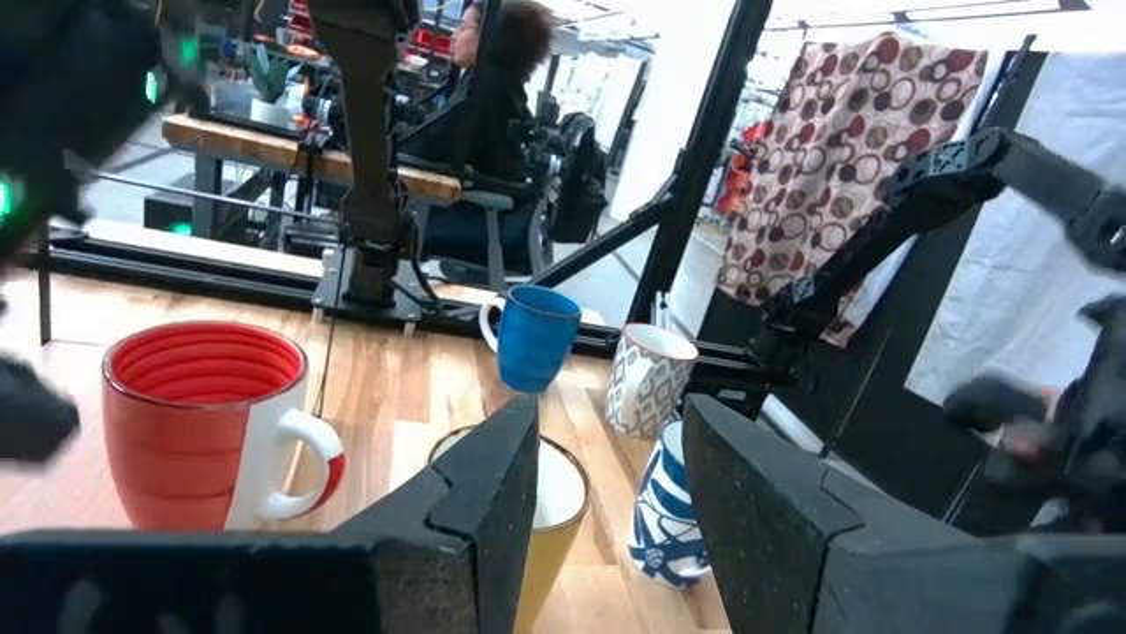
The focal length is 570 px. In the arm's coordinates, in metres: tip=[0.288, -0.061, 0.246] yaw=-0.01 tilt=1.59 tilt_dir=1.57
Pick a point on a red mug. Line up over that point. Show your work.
Red mug: pixel (201, 423)
Going straight down, the gripper lands: below the picture
Gap right in the picture ≈ -0.149 m
Gap up in the picture ≈ 0.125 m
Picture right, in the arm's axes = (cos(yaw), sin(yaw)) = (cos(-0.01), sin(-0.01)) = (1.000, -0.010)
Picture up, in the arm's axes = (-sin(yaw), cos(yaw)) = (0.010, 1.000)
Move = gap right × picture right + gap up × picture up = -0.149 × (1.000, -0.010) + 0.125 × (0.010, 1.000) = (-0.148, 0.126) m
Target = tip + move = (0.288, -0.061) + (-0.148, 0.126) = (0.140, 0.065) m
Length of the move = √((-0.148)² + 0.126²) = 0.194 m
Already lined up (within 0.02 m)? 0.194 ≥ 0.02, so no
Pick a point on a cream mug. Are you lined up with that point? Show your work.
Cream mug: pixel (555, 502)
Going straight down, the gripper lands: below the picture
Gap right in the picture ≈ 0.019 m
Gap up in the picture ≈ 0.165 m
Picture right, in the arm's axes = (cos(yaw), sin(yaw)) = (cos(-0.01), sin(-0.01)) = (1.000, -0.010)
Picture up, in the arm's axes = (-sin(yaw), cos(yaw)) = (0.010, 1.000)
Move = gap right × picture right + gap up × picture up = 0.019 × (1.000, -0.010) + 0.165 × (0.010, 1.000) = (0.021, 0.165) m
Target = tip + move = (0.288, -0.061) + (0.021, 0.165) = (0.309, 0.104) m
Length of the move = √(0.021² + 0.165²) = 0.166 m
Lined up (within 0.02 m)? 0.166 ≥ 0.02, so no
